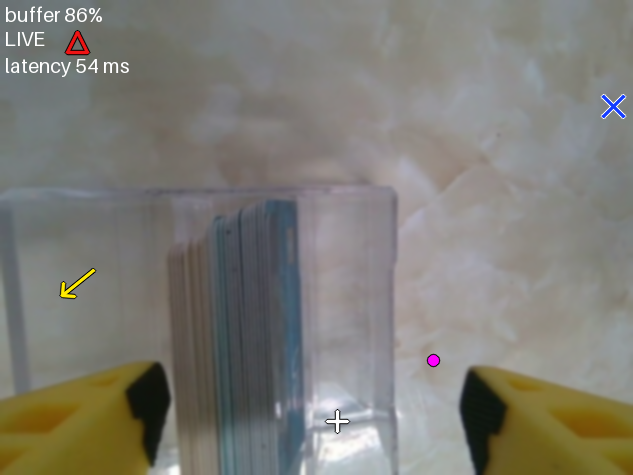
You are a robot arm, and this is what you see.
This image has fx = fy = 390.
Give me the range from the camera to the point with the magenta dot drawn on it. Looks like 18.8 cm.
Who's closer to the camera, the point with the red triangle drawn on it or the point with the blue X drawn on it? It looks like the point with the red triangle drawn on it is nearer.
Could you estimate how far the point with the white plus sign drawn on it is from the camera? Depth: 17.4 cm.
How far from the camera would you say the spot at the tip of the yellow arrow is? Looks like 13.6 cm.
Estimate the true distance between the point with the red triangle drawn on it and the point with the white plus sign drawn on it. Close to 18.0 cm.
